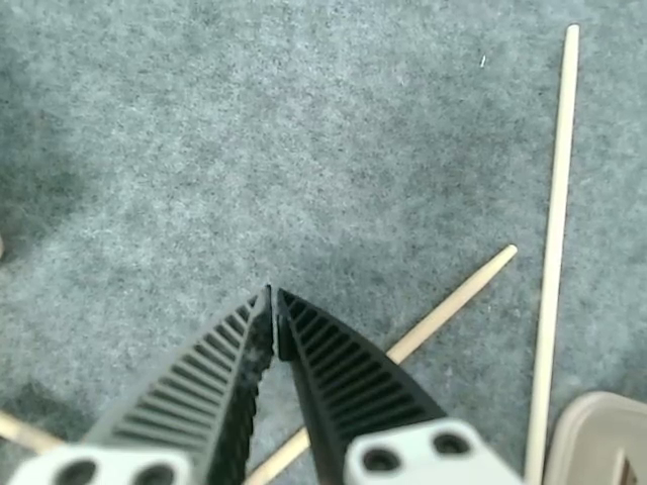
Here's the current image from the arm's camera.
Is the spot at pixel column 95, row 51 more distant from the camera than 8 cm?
Yes
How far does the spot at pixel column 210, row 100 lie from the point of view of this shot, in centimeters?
16.2 cm
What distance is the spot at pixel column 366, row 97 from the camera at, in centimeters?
17.0 cm
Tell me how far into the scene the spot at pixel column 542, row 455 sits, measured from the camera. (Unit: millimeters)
164 mm
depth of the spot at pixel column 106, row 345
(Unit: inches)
5.8 in
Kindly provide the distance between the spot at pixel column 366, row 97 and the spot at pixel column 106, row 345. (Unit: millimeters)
124 mm
